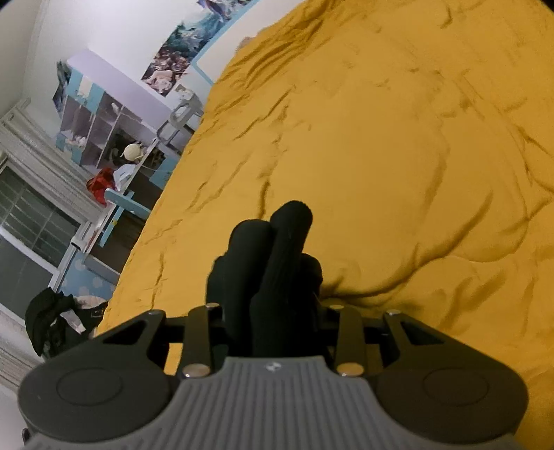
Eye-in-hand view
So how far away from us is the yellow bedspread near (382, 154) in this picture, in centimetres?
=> The camera is 29.0 centimetres from the yellow bedspread near (382, 154).
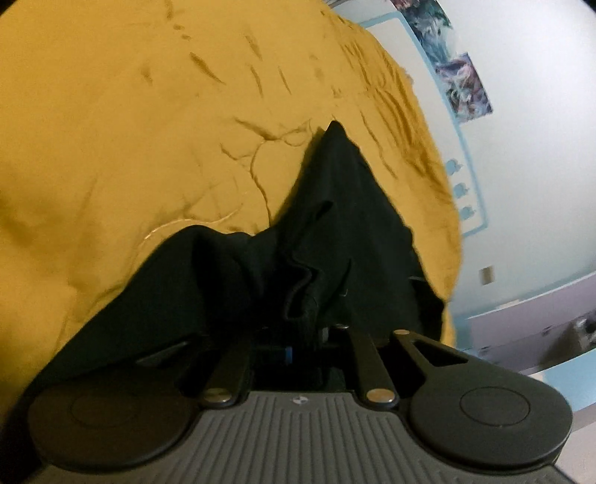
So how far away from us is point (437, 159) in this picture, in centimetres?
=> The camera is 134.5 centimetres from point (437, 159).
